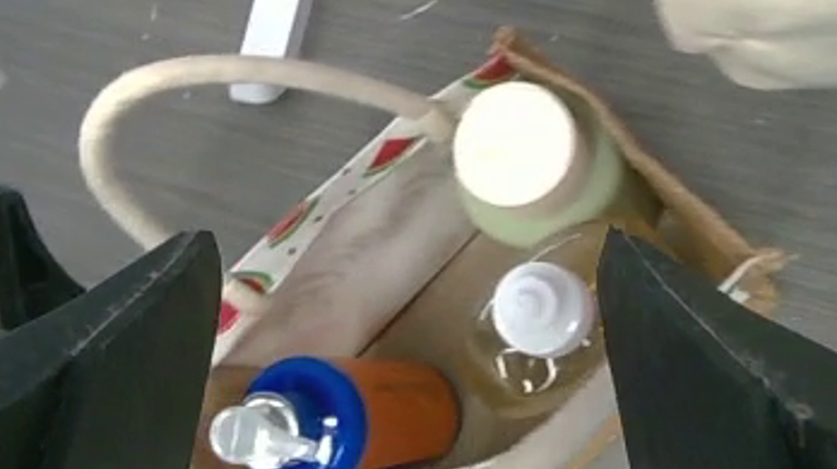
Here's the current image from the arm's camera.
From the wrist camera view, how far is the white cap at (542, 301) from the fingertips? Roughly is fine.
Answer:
About 0.16 metres
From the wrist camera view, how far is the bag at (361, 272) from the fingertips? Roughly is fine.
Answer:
About 0.32 metres
